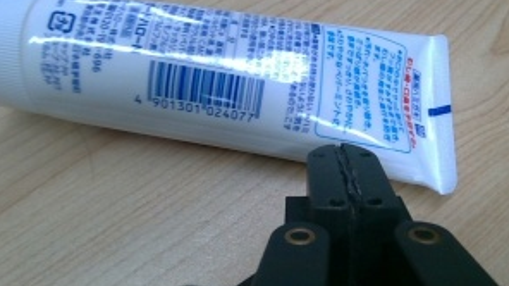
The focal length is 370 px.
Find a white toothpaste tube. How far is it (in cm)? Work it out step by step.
Pixel: (267, 85)
Opposite edges: (189, 140), (206, 10)
Span in the image = √((206 − 189)² + (140 − 10)²) = 131 px
Real span ≈ 4.0 cm
Distance from the camera = focal length × real span / span in the image = 370 × 4.0 / 131 = 11.3 cm
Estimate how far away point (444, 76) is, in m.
0.132
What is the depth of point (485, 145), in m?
0.135
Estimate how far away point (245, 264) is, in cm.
11.7
